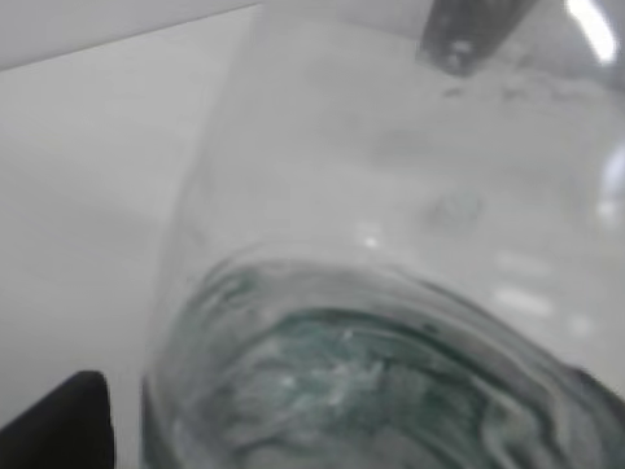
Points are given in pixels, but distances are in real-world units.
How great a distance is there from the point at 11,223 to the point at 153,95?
13.8 centimetres

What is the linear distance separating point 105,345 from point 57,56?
0.24 m

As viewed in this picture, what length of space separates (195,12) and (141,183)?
244 millimetres

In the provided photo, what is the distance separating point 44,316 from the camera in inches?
7.25

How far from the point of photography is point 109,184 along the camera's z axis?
0.26 m

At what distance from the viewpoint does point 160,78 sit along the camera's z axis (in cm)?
35.9

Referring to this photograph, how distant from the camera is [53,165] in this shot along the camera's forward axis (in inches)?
10.27

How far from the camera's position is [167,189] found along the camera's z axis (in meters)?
0.26

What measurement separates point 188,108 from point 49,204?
114 mm

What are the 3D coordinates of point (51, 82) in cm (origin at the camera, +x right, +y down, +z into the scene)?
(-13.5, -7.9, 33.2)

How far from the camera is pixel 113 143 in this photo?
285mm

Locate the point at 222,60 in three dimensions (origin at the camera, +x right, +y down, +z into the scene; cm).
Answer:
(-5.7, -11.0, 40.1)

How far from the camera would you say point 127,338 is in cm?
18.4

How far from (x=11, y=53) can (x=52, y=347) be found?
223 mm

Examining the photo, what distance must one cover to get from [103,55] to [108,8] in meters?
0.03

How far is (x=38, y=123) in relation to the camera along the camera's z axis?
0.951ft

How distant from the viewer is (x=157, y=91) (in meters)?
0.34

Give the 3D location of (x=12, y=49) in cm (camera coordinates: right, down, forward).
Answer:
(-15.7, -9.7, 33.6)
